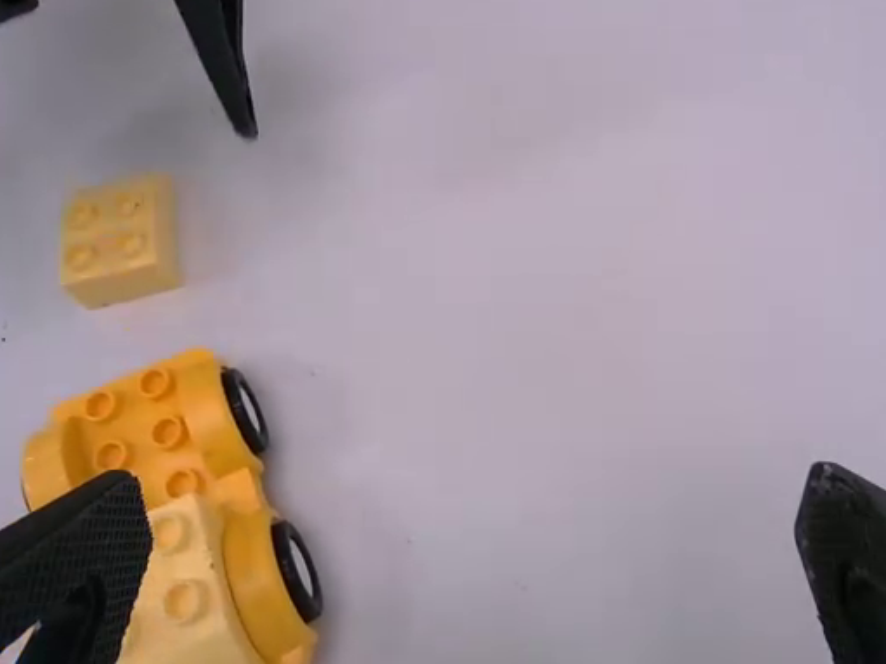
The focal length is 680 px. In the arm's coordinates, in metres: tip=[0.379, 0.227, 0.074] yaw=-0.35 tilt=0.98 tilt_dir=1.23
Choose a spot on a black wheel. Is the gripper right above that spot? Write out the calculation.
Black wheel: at (292, 552)
Spot straight below the gripper: (478, 579)
Gap right in the picture ≈ -0.050 m
Gap up in the picture ≈ 0.006 m
Picture right, in the arm's axes = (cos(yaw), sin(yaw)) = (cos(-0.35), sin(-0.35)) = (0.939, -0.343)
Picture up, in the arm's axes = (-sin(yaw), cos(yaw)) = (0.343, 0.939)
Move = gap right × picture right + gap up × picture up = -0.050 × (0.939, -0.343) + 0.006 × (0.343, 0.939) = (-0.045, 0.023) m
New position = tip + move = (0.379, 0.227) + (-0.045, 0.023) = (0.334, 0.250) m
Length of the move = √((-0.045)² + 0.023²) = 0.051 m
Lined up (within 0.02 m)? 0.051 ≥ 0.02, so no
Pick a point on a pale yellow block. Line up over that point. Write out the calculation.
Pale yellow block: at (118, 257)
Spot straight below the gripper: (478, 579)
Gap right in the picture ≈ -0.117 m
Gap up in the picture ≈ 0.095 m
Picture right, in the arm's axes = (cos(yaw), sin(yaw)) = (cos(-0.35), sin(-0.35)) = (0.939, -0.343)
Picture up, in the arm's axes = (-sin(yaw), cos(yaw)) = (0.343, 0.939)
Move = gap right × picture right + gap up × picture up = -0.117 × (0.939, -0.343) + 0.095 × (0.343, 0.939) = (-0.077, 0.129) m
New position = tip + move = (0.379, 0.227) + (-0.077, 0.129) = (0.302, 0.356) m
Length of the move = √((-0.077)² + 0.129²) = 0.150 m
Lined up already (within 0.02 m)? 0.150 ≥ 0.02, so no
